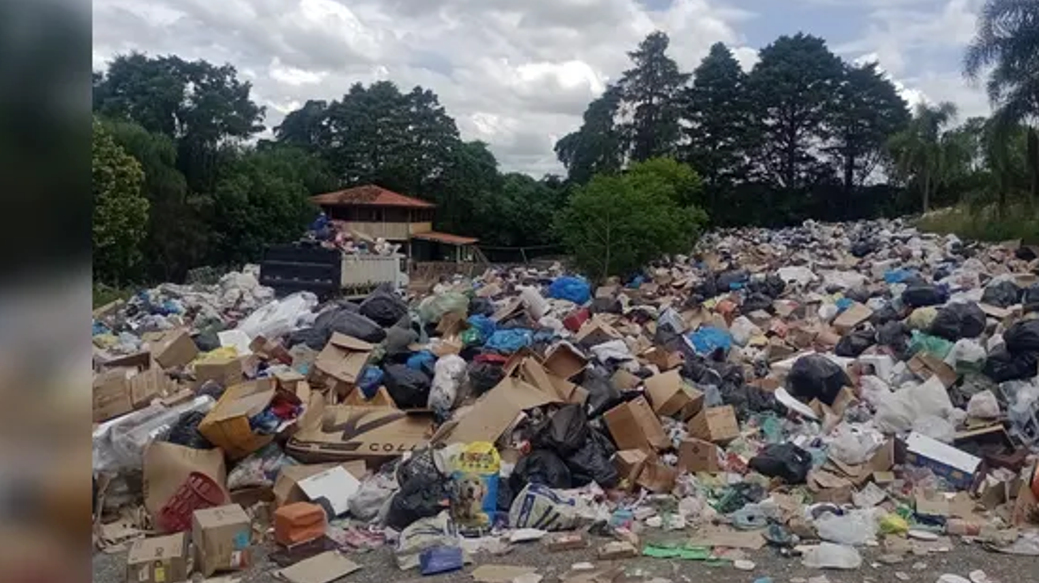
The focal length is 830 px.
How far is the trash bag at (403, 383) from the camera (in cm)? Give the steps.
Edges: (382, 381), (430, 381)
True size ~ 29.7 cm
Apparent size = 430 - 382 = 48 px
Distance = focal length * true size / apparent size = 830 * 29.7 / 48 = 513.6 cm
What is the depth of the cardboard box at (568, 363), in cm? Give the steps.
Edges: (549, 347), (577, 375)
True size ~ 25.6 cm
Apparent size = sqrt((577 - 549)**2 + (375 - 347)**2) = 40 px
Distance = focal length * true size / apparent size = 830 * 25.6 / 40 = 531.2 cm
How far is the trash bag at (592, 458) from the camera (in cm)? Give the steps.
Edges: (599, 430), (599, 486)
True size ~ 28.3 cm
Apparent size = 486 - 430 = 56 px
Distance = focal length * true size / apparent size = 830 * 28.3 / 56 = 419.4 cm
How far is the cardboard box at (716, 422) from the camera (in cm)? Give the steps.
Edges: (686, 428), (739, 428)
True size ~ 31.7 cm
Apparent size = 739 - 686 = 53 px
Distance = focal length * true size / apparent size = 830 * 31.7 / 53 = 496.4 cm
